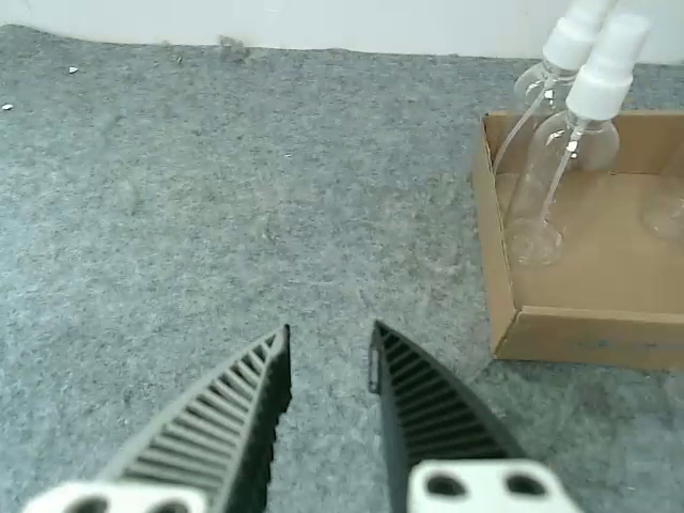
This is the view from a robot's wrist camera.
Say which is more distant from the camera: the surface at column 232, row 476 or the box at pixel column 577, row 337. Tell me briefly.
The box at pixel column 577, row 337 is further away.
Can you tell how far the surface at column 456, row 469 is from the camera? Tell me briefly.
73 millimeters or so.
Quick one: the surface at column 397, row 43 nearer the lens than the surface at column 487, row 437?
no
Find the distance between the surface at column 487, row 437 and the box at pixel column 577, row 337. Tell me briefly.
Roughly 196 millimeters.
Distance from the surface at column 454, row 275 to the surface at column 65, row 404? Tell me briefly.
I get 247 millimeters.
